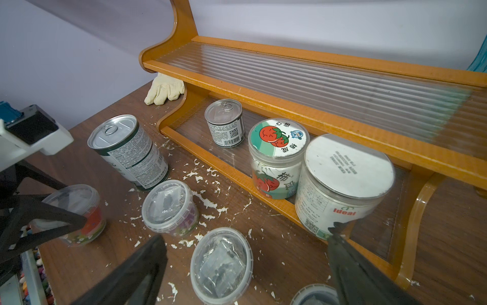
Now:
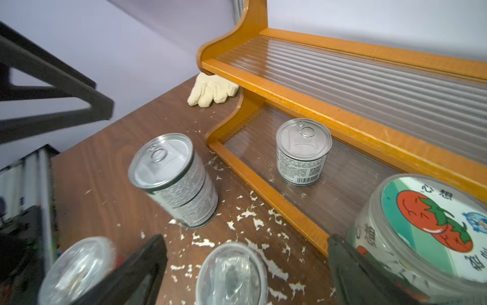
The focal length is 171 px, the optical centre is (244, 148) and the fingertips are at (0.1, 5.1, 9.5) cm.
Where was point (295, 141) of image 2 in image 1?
[218, 113]
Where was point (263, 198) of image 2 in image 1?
[203, 161]
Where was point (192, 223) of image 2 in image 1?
[146, 185]
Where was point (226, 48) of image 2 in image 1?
[164, 52]
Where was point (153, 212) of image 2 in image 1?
[114, 187]
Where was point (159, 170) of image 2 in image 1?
[111, 139]
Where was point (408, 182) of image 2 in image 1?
[270, 122]
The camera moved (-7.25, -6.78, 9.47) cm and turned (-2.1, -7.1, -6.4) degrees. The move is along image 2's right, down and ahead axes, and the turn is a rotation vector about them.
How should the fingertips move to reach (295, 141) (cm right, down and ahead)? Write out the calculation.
Match in image 1: (218, 113)
Lens distortion: small
With the camera's turn undone = (218, 113) rotated by (2.1, 7.1, 6.4) degrees = (244, 105)
Disparity in x = 244 - 295 = -51 px
Pixels from centre = 244 - 244 = 0 px
Depth = (focal length * move right - pixels from centre * move ahead) / disparity = (171 * (-7.25) - 0 * 9.47) / (-51) = (-1239.75 - 0) / (-51) = -1239.75 / (-51) = 24.3 cm
Right of the camera ~ 7.4 cm
Down from the camera ~ -1.0 cm
Offset = (right, down, depth) - fingertips = (7.4, -1.0, 24.3) - (0.1, 5.1, 9.5) = (7.3, -6.1, 14.8) cm
Between the fingers? no
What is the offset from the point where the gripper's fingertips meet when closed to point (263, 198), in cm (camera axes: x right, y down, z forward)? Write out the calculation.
Match in image 1: (203, 161)
Lens distortion: small
With the camera's turn undone = (203, 161) rotated by (2.1, 7.1, 6.4) degrees = (224, 151)
Disparity in y = 151 - 198 = -47 px
Pixels from centre = 151 - 148 = 3 px
Depth = (focal length * move down - pixels from centre * move ahead) / disparity = (171 * (-6.78) - 3 * 9.47) / (-47) = (-1159.38 - 28.41) / (-47) = -1187.79 / (-47) = 25.3 cm
Right of the camera ~ 2.9 cm
Down from the camera ~ 6.9 cm
Offset = (right, down, depth) - fingertips = (2.9, 6.9, 25.3) - (0.1, 5.1, 9.5) = (2.8, 1.8, 15.8) cm
Between the fingers? no
